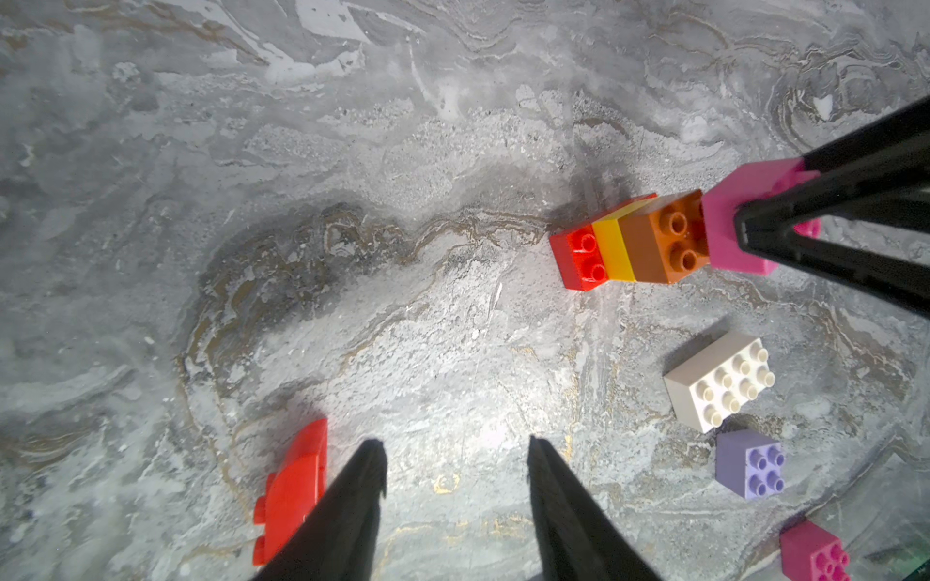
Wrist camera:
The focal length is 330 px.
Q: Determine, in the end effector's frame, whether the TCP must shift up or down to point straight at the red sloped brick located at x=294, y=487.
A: down
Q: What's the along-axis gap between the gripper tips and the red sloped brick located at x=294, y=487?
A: 18 mm
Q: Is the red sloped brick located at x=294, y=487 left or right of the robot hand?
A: left
